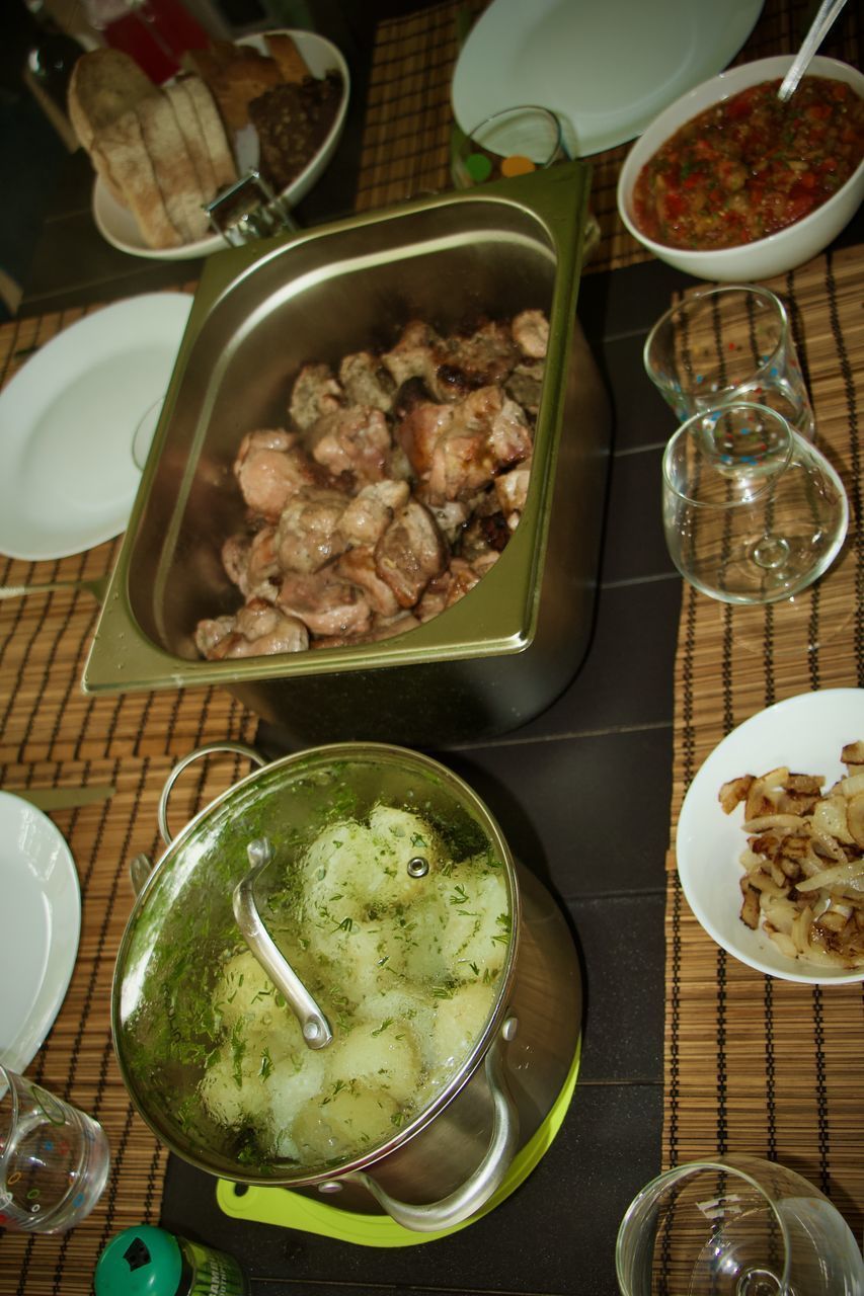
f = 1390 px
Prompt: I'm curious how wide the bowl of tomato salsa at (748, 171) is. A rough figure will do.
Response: 16 cm

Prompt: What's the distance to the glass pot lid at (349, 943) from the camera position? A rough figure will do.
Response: 63 cm

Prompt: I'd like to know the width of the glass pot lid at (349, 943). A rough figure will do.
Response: 21 cm

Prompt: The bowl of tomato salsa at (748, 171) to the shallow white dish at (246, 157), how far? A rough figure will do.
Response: 42 cm

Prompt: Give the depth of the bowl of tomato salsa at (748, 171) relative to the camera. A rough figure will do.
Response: 83 cm

